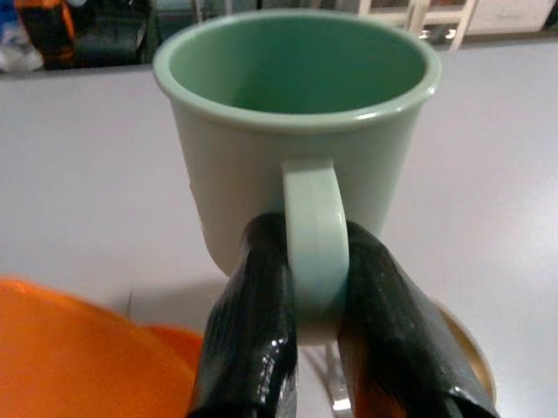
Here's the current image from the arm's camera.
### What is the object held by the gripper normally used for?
It is normally used for drinking beverages such as coffee or tea.

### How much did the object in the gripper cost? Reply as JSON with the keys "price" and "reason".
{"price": null, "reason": "The price can't be told from the photo."}

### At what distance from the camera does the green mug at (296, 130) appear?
3.0 in or so.

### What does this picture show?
A robot gripper's dark fingers hold a pale green mug by its handle above a light-coloured tabletop, with an orange object at the lower left.

